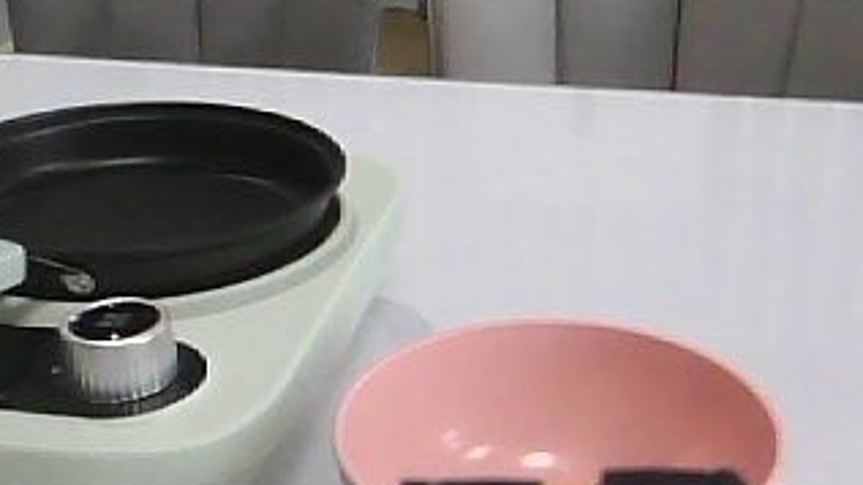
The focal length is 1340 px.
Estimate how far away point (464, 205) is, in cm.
70.7
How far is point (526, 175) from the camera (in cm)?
75.5
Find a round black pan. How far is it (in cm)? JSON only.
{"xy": [140, 200], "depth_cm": 54.9}
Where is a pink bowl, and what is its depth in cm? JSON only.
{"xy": [556, 404], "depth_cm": 44.1}
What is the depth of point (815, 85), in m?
1.276
